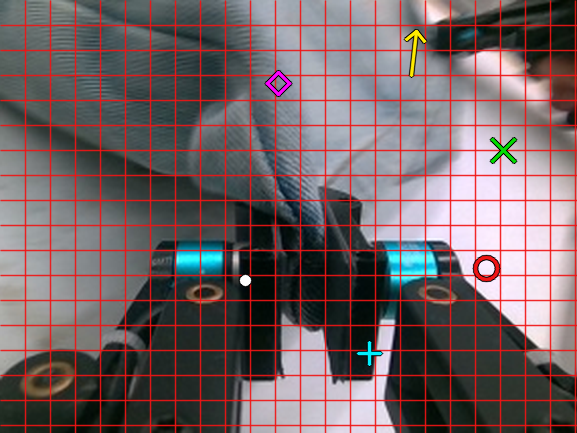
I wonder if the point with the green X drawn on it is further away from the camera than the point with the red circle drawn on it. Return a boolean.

true

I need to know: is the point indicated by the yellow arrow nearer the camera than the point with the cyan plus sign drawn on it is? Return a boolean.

false

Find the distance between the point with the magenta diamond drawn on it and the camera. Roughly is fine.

~0.10m

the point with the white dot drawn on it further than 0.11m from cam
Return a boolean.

false

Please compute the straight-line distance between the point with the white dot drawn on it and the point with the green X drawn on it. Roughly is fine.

~0.32m

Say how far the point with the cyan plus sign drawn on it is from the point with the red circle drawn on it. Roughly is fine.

~0.17m

